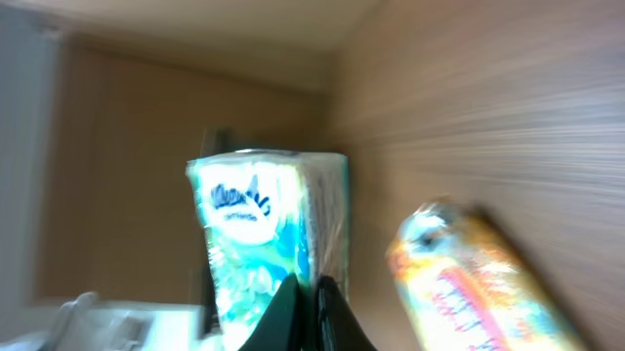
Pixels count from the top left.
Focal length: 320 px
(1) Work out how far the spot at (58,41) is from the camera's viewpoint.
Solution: 83.0 cm
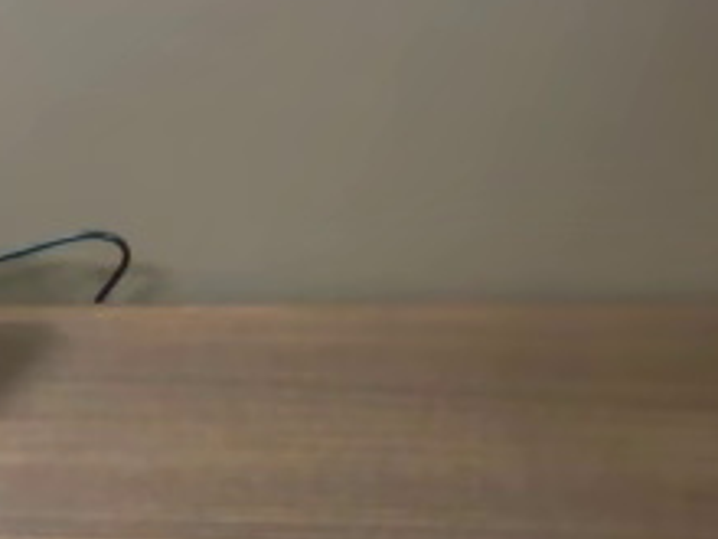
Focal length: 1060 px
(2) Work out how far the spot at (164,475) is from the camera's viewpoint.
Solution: 45.7 cm
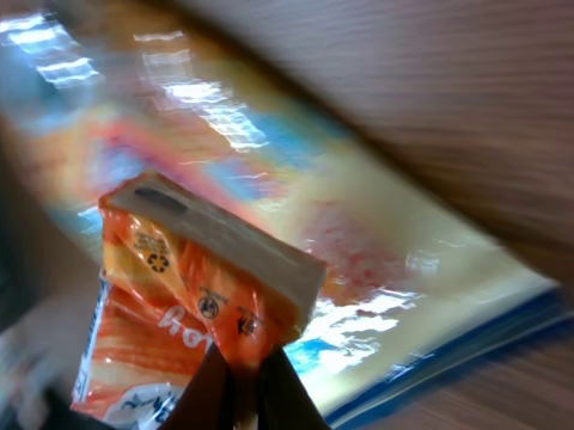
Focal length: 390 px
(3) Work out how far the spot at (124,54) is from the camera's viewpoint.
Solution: 13.2 cm
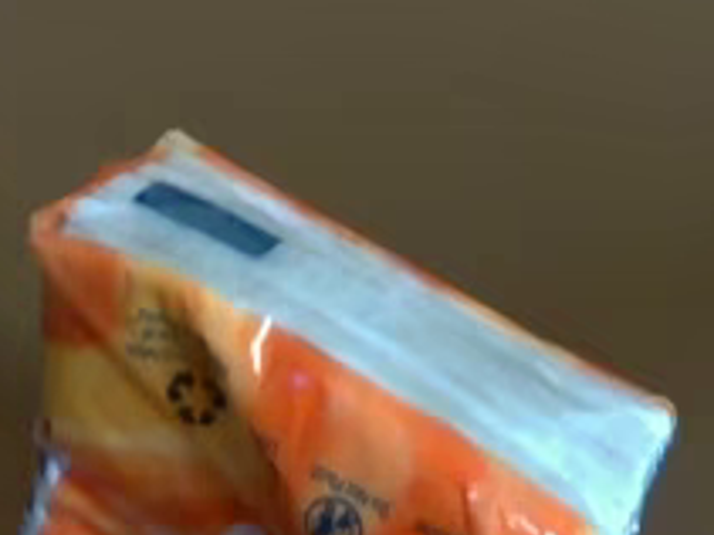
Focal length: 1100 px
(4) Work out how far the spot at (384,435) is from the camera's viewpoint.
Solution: 7.7 cm
